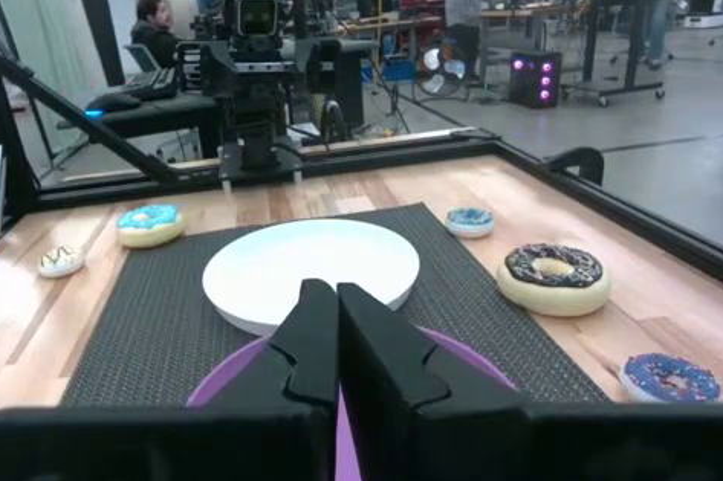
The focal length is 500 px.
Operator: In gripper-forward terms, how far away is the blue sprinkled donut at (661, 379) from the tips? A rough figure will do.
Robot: That'd be 0.15 meters.
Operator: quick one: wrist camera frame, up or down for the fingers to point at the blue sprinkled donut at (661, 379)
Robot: Down from the camera's view.
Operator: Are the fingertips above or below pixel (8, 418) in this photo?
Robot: In the photo, the fingertips are above pixel (8, 418).
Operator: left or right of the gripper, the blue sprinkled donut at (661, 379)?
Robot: Right!
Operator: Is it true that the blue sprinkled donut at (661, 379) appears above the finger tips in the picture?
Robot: No.
